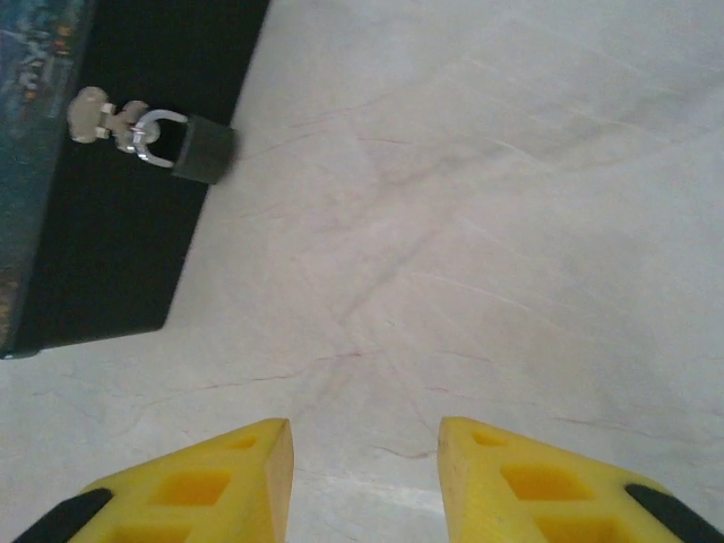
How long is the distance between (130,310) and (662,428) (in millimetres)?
252

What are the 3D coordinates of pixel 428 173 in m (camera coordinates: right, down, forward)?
(0.031, -0.044, 0.195)

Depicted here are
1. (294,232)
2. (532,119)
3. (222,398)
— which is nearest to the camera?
(532,119)

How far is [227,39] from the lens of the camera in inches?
8.59

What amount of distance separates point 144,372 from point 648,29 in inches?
12.23

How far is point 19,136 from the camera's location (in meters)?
0.187

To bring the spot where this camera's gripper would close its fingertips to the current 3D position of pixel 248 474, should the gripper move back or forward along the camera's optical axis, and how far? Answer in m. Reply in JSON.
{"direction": "back", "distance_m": 0.025}

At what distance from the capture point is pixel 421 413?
200 millimetres

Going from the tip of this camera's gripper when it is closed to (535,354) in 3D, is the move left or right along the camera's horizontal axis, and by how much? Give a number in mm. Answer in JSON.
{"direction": "right", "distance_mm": 70}

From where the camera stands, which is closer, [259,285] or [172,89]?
[172,89]

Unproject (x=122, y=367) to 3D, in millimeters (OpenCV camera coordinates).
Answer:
(-155, 62, 293)

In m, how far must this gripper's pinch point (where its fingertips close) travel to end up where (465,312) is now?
0.108

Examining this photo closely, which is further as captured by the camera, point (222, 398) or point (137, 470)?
point (222, 398)

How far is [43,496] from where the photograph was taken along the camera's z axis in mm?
340

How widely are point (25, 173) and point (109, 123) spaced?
0.042 m

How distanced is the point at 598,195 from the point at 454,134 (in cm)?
6.3

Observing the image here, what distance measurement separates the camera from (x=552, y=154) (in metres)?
0.173

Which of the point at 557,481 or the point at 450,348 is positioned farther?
the point at 450,348

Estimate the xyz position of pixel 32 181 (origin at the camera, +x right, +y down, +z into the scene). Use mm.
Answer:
(-136, -38, 185)

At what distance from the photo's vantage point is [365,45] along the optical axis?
20.7 cm

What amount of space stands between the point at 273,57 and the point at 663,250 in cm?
20.0

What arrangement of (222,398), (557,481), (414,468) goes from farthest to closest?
(222,398) > (414,468) > (557,481)

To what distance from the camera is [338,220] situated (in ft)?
0.709

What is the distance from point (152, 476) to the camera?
0.221ft

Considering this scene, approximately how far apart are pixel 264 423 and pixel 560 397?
132 millimetres

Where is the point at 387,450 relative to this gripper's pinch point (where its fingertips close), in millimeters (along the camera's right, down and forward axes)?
(13, 48, 115)

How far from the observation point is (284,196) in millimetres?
230
